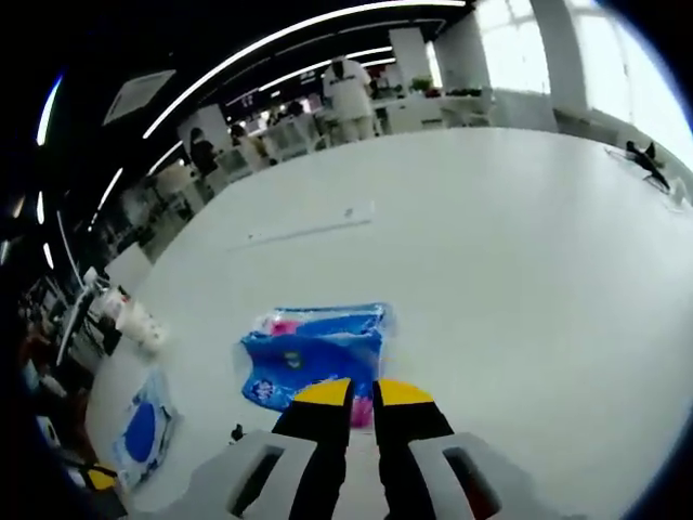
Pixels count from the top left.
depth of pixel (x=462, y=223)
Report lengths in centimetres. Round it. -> It's roughly 28 cm from the lens.
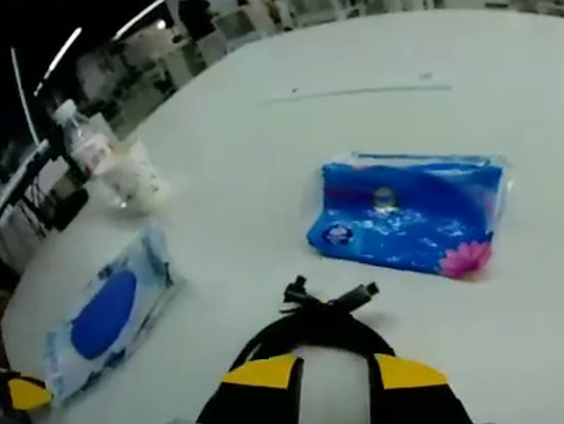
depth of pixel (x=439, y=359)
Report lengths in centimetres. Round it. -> It's roughly 13 cm from the lens.
